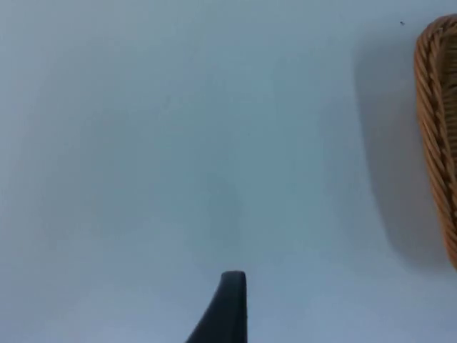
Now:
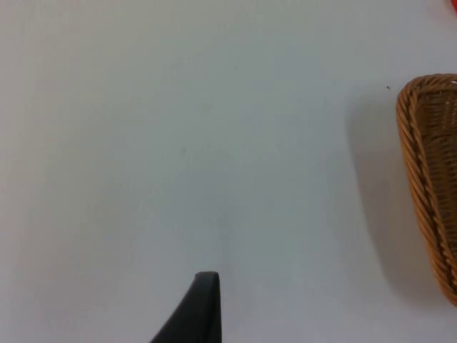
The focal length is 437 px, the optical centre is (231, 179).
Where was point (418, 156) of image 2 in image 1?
[436, 113]
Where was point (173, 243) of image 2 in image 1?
[161, 206]
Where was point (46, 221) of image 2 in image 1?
[20, 183]
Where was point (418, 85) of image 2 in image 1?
[441, 27]
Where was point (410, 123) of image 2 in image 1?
[430, 74]
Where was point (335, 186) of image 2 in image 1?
[338, 142]
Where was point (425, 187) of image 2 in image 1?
[442, 150]
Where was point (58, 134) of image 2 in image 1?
[26, 82]
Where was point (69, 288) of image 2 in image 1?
[50, 256]
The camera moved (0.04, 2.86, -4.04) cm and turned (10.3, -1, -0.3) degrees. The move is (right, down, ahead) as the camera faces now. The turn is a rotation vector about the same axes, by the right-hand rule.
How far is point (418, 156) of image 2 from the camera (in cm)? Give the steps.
Match in image 1: (436, 113)
Lens distortion: small
Without the rotation = (436, 113) rotated by (-10.3, 1, 0.3) degrees = (443, 193)
Disparity in y = 193 - 156 = 37 px
Pixels from centre = 193 - 179 = 14 px
Depth = (focal length * move down - pixels from centre * move ahead) / disparity = (437 * 2.86 - 14 * (-4.04)) / 37 = (1249.82 - (-56.56)) / 37 = 1306.38 / 37 = 35.3 cm
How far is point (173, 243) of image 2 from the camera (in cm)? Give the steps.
Match in image 1: (161, 206)
Lens distortion: small
Without the rotation = (161, 206) rotated by (-10.3, 1, 0.3) degrees = (167, 286)
Disparity in y = 286 - 243 = 43 px
Pixels from centre = 286 - 179 = 107 px
Depth = (focal length * move down - pixels from centre * move ahead) / disparity = (437 * 2.86 - 107 * (-4.04)) / 43 = (1249.82 - (-432.28)) / 43 = 1682.1 / 43 = 39.1 cm
